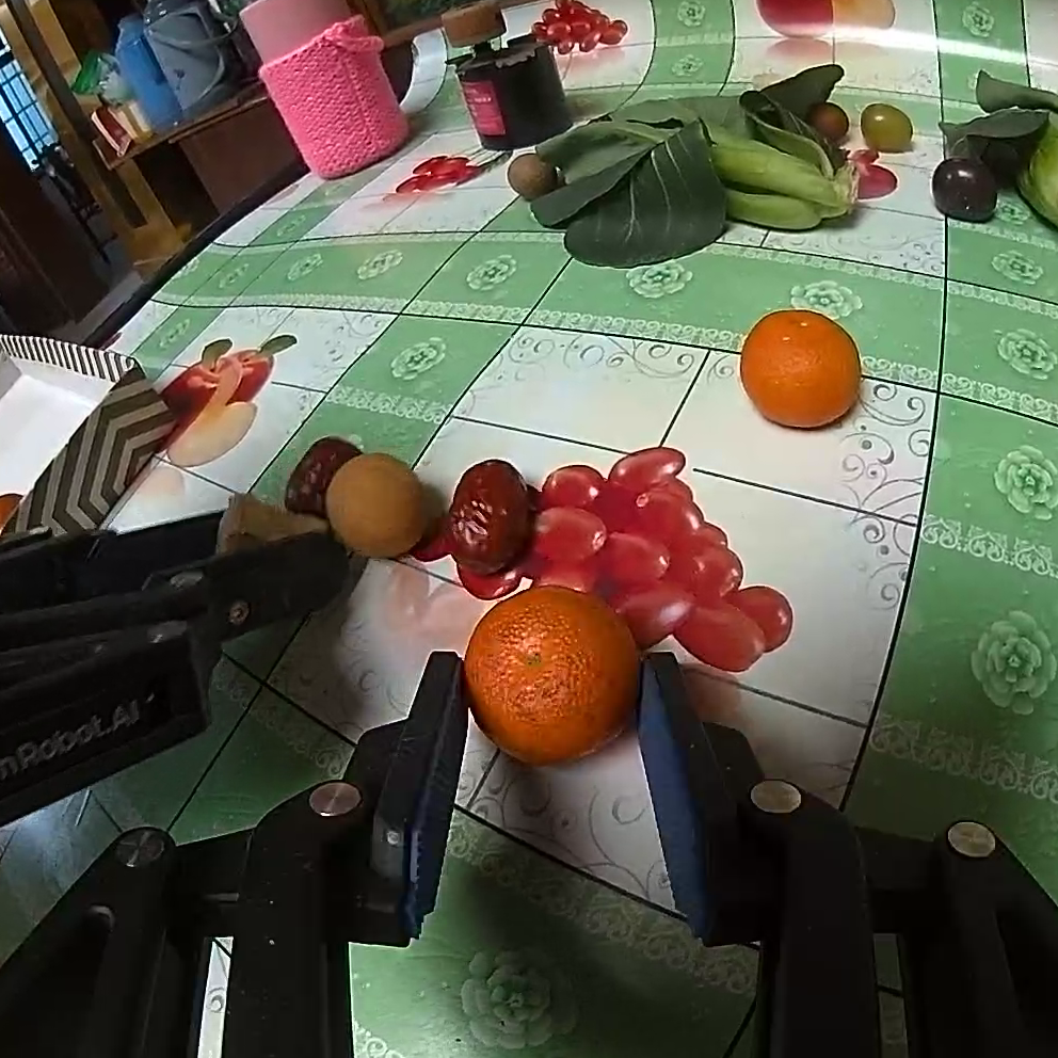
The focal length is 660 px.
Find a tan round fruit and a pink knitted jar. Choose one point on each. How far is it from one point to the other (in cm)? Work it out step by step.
Tan round fruit: at (377, 502), depth ≈ 15.5 cm
Pink knitted jar: at (330, 89), depth ≈ 34.5 cm
Gap in the image plane ≈ 28.4 cm
Depth gap = 34.5 − 15.5 = 19.0 cm
Total distance = √(gap in the image plane² + depth gap²) = √(28.4² + 19.0²) = 34.2 cm
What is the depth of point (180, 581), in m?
0.116
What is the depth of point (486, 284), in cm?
24.3
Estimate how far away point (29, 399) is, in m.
0.309
